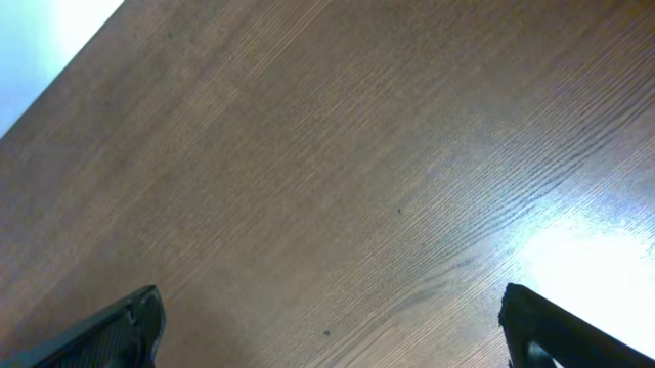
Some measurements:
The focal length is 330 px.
the point at 438,165 z-depth: 315 mm
which nearer the point at 396,246 vs the point at 518,295: The point at 518,295
the point at 533,277 depth: 315 mm
true distance the point at 625,294 to the point at 396,246: 218 mm
Euclidean the point at 533,277–the point at 438,165: 142 mm
camera-to-point at 392,127 distance: 316 mm
lens-to-point at 178,301 distance: 344 mm
depth at the point at 625,294: 309 mm
